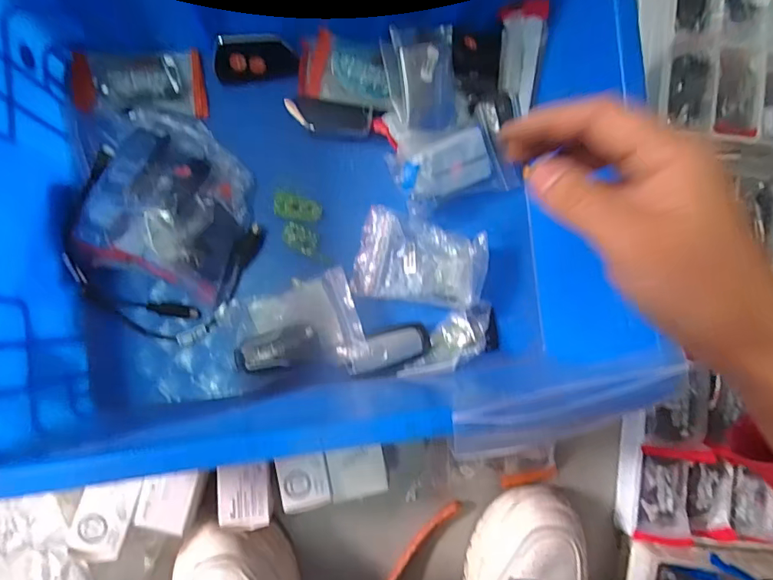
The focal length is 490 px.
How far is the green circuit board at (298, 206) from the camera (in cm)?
42.3
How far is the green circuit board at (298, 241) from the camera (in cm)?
42.0
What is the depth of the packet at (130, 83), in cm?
40.2
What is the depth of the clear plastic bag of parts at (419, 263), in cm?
42.3
